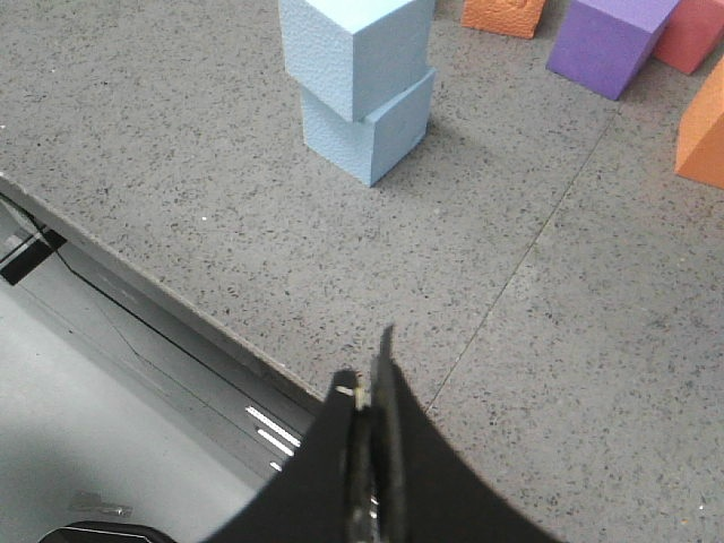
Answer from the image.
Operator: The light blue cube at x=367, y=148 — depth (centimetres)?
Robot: 34.1
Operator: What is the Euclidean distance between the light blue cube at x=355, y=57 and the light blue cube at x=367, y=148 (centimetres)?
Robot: 7.0
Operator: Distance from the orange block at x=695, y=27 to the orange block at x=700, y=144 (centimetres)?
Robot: 11.6
